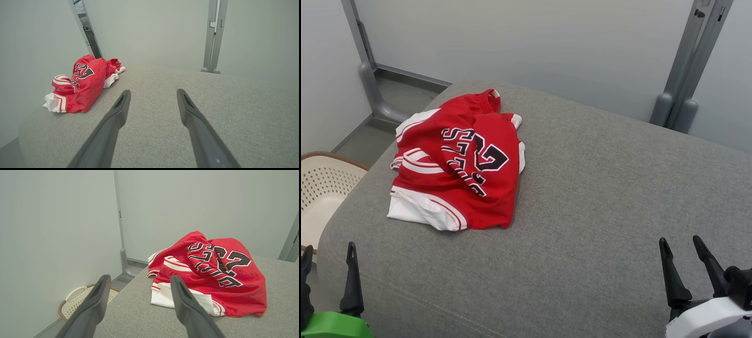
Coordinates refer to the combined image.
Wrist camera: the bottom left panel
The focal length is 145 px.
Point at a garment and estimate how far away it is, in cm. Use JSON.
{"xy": [213, 274], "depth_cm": 29.5}
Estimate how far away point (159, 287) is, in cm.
32.0
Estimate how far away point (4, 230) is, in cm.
40.8
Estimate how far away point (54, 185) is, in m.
0.488
